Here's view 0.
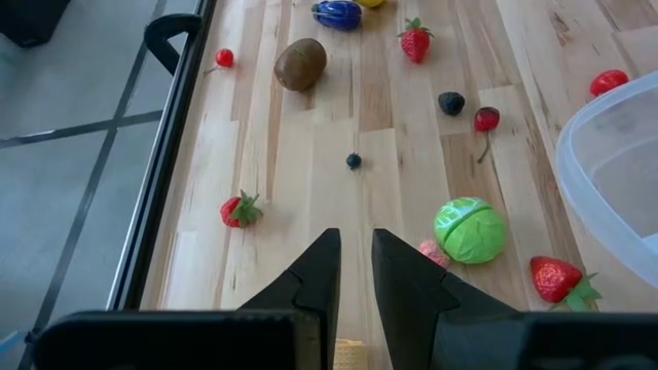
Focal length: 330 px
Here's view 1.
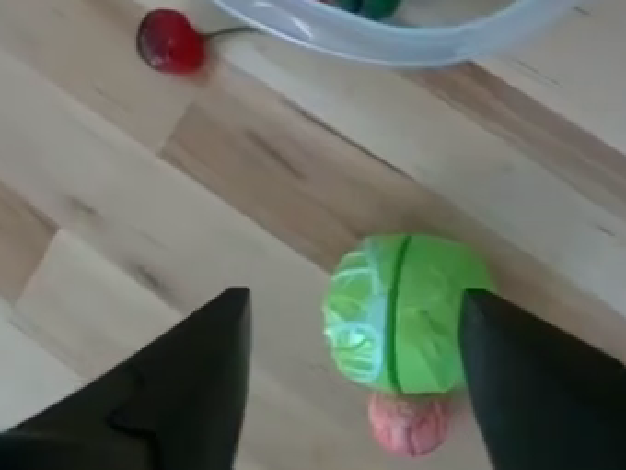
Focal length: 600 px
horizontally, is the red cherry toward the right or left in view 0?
Right.
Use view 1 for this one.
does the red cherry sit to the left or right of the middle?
Left.
